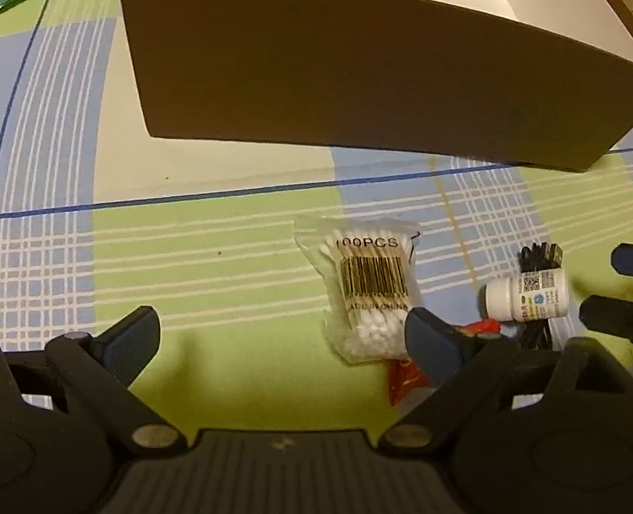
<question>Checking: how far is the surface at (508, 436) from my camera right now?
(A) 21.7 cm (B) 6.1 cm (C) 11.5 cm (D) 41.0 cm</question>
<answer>B</answer>
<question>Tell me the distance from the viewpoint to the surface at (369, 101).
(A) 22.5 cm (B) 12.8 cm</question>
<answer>A</answer>
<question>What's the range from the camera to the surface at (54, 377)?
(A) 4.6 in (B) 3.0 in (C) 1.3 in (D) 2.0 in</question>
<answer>B</answer>
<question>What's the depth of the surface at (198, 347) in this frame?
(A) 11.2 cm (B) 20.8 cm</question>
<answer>B</answer>
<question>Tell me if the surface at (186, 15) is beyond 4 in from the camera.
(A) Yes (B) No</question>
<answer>A</answer>
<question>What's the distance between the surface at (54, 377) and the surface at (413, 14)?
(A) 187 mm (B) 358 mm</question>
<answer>A</answer>
